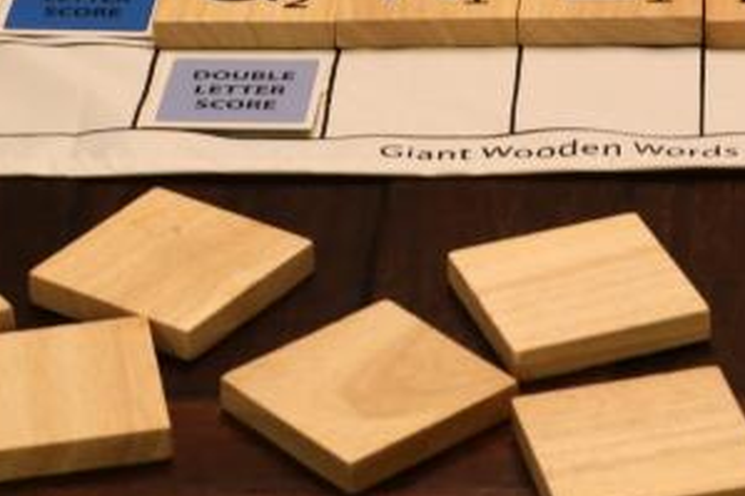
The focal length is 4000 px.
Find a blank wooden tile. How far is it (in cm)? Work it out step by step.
Position in the image: (367, 395)
Endpoints: (223, 405), (512, 387)
Apparent span = √((512 − 223)² + (405 − 387)²) = 290 px
Actual span ≈ 12.2 cm
Depth = focal length × actual span / apparent span = 4000 × 12.2 / 290 = 168.3 cm
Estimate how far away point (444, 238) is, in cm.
178.7
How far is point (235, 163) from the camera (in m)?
1.824
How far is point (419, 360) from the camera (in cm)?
170.3
